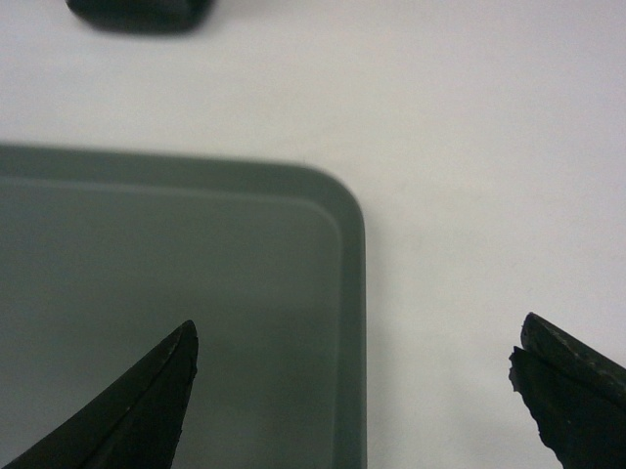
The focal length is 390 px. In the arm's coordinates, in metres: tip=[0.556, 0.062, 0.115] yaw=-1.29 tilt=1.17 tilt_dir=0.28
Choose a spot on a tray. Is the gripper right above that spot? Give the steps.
Tray: at (124, 246)
Where the gripper would land: (341, 392)
Gap right in the image ≈ -0.102 m
Gap up in the image ≈ 0.067 m
Image right, in the arm's axes = (cos(yaw), sin(yaw)) = (cos(-1.29), sin(-1.29)) = (0.277, -0.961)
Image up, in the arm's axes = (-sin(yaw), cos(yaw)) = (0.961, 0.277)
Move = gap right × image right + gap up × image up = -0.102 × (0.277, -0.961) + 0.067 × (0.961, 0.277) = (0.036, 0.117) m
Goal = tip + move = (0.556, 0.062) + (0.036, 0.117) = (0.592, 0.179) m
Distance to move = √(0.036² + 0.117²) = 0.122 m
Lined up (within 0.02 m)? 0.122 ≥ 0.02, so no
